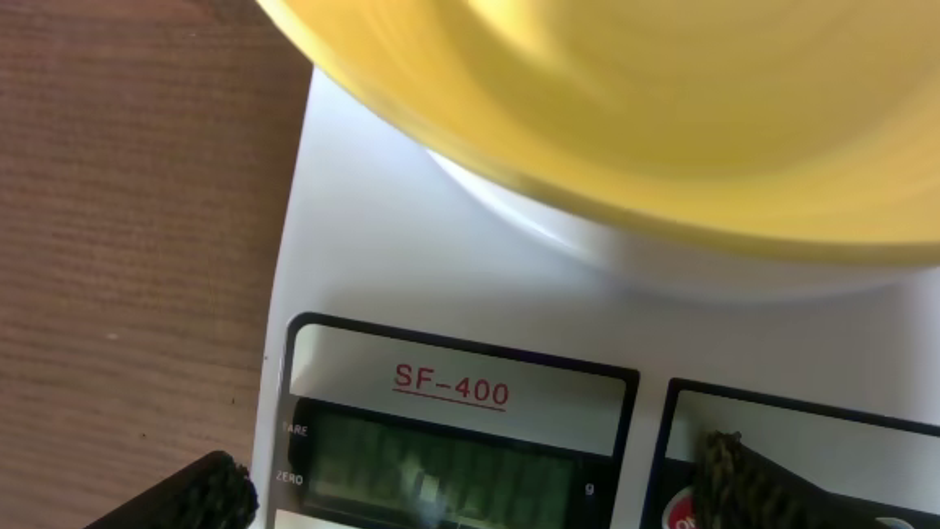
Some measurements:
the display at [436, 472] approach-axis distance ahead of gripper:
7 mm.
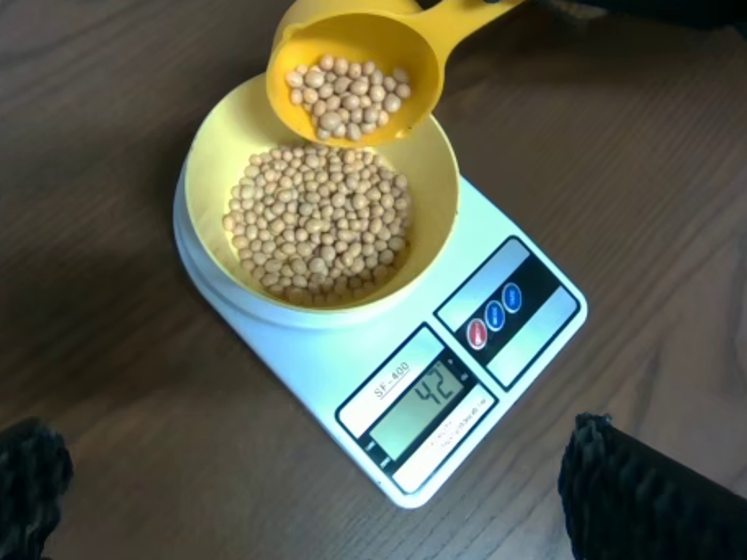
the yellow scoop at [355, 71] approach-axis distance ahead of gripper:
141 mm.
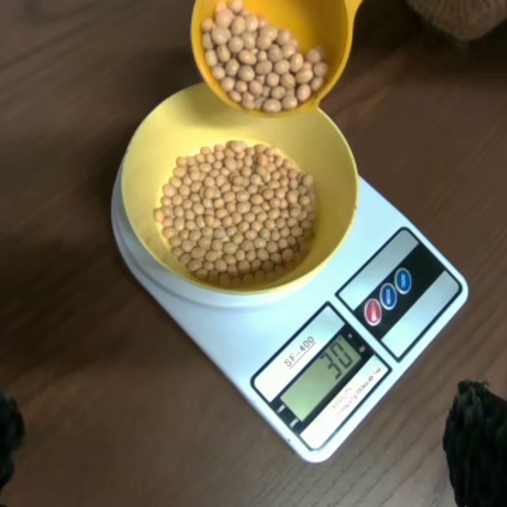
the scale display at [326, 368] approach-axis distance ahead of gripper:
139 mm.
